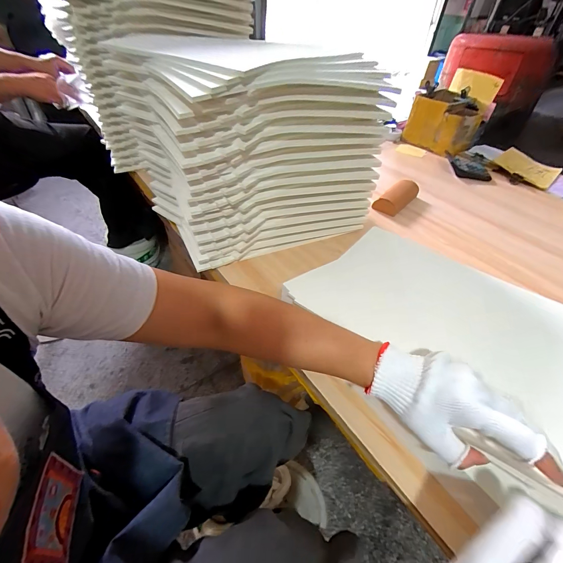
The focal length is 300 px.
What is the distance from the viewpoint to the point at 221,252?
0.543m

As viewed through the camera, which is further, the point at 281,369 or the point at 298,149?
the point at 281,369

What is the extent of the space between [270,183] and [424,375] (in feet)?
1.189

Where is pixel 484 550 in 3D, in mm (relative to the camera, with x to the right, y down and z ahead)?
(150, 199, 220)

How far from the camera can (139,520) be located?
1.156 feet

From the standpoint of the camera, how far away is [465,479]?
11.39 inches

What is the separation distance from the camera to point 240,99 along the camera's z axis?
1.197 ft

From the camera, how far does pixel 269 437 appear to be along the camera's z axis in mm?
457

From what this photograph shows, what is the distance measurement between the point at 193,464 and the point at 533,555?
1.294 feet

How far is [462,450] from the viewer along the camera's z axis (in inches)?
10.38

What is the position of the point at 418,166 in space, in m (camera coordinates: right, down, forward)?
(0.469, -0.393, 1.020)

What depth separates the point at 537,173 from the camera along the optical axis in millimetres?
1010

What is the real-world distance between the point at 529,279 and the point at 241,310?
2.076 feet

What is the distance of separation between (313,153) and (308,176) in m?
0.040

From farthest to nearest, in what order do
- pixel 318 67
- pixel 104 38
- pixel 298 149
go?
pixel 104 38, pixel 298 149, pixel 318 67

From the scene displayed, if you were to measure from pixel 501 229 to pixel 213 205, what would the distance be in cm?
70.5

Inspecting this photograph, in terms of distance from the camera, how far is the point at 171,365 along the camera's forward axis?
1.385 metres

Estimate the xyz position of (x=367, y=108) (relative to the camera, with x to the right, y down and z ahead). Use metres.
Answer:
(0.142, -0.286, 0.493)

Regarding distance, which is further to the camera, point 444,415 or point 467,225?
point 467,225

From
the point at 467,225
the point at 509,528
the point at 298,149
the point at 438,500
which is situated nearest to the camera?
the point at 509,528

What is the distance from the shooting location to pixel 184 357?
141.1 centimetres

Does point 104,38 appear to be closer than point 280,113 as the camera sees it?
No

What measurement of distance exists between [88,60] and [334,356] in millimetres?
837
